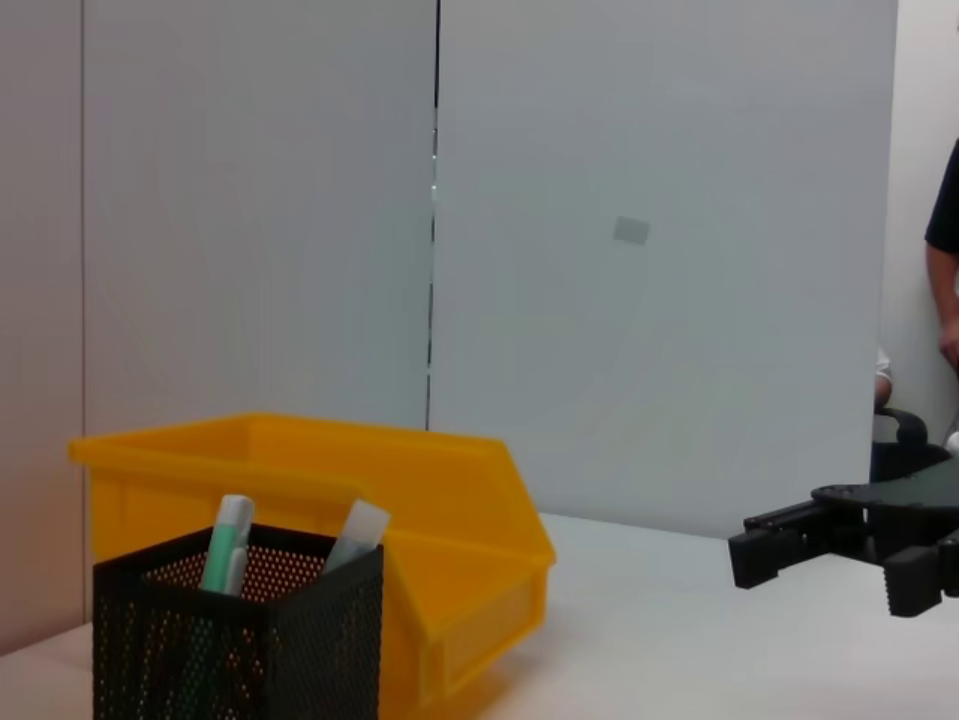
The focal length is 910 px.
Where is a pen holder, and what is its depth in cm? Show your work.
Location: (241, 630)
Edges: (93, 623), (381, 623)
Span in the image = 381 − 93 = 288 px
Real span ≈ 9.6 cm
Distance from the camera = focal length × real span ÷ span in the image = 910 × 9.6 ÷ 288 = 30.3 cm
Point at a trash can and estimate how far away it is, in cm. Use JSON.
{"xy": [451, 525], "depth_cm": 52.2}
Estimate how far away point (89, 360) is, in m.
0.56
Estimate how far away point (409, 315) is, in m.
0.88
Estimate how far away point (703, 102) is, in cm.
78.9
